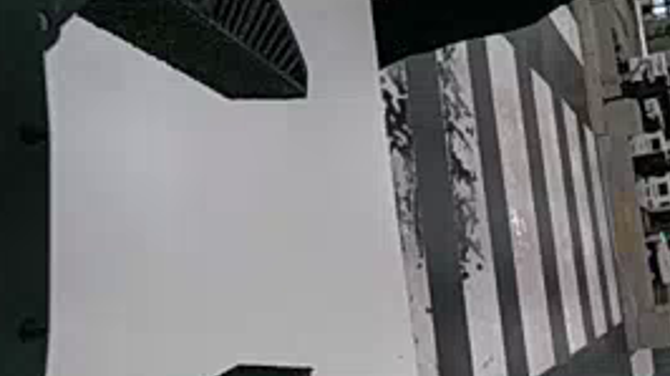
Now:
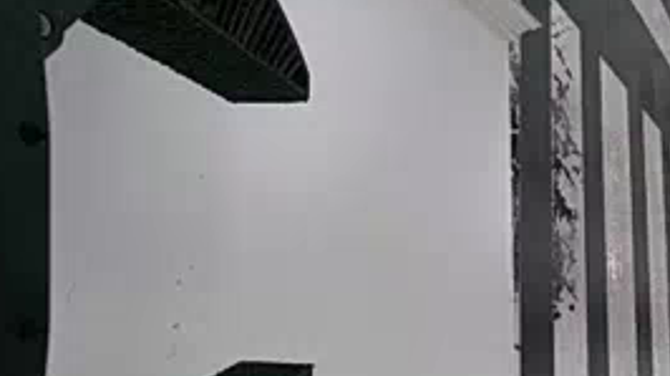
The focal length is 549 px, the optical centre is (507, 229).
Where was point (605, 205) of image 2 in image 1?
[503, 164]
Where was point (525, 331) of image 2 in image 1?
[434, 295]
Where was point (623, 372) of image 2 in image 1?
[536, 323]
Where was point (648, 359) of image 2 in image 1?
[559, 309]
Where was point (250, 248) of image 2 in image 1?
[112, 215]
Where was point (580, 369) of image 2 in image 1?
[494, 325]
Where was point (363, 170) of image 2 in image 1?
[227, 132]
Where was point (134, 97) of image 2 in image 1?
out of view
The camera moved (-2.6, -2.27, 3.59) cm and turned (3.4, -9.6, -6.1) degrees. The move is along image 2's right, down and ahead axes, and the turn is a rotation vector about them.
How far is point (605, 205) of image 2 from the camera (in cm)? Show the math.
Match in image 1: (503, 164)
Lens distortion: small
Without the rotation = (503, 164) rotated by (-3.4, 9.6, 6.1) degrees = (601, 201)
Shift in x = 601 - 605 = -4 px, too small to triangulate
Estimated depth ~ 328.0 cm
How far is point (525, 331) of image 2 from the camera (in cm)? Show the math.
Match in image 1: (434, 295)
Lens distortion: small
Without the rotation = (434, 295) rotated by (-3.4, 9.6, 6.1) degrees = (518, 324)
Shift in x = 518 - 525 = -7 px, too small to triangulate
Estimated depth ~ 226.0 cm
